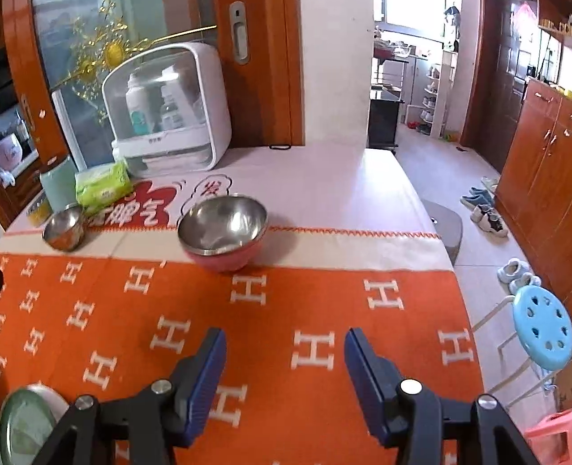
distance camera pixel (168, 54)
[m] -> Pixel (168, 54) sits about 0.451 m away.
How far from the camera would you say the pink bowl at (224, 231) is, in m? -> Approximately 0.385 m.
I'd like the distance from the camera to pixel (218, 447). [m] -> Roughly 0.200 m from the viewpoint.
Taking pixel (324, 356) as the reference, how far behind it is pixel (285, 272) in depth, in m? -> Around 0.092 m, I think.
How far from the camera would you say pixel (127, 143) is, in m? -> Somewhere near 0.526 m.
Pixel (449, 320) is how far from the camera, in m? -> Estimated at 0.290 m.
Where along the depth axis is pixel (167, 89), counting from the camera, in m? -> Looks like 0.492 m.
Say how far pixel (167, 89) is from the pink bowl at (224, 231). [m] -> About 0.368 m.
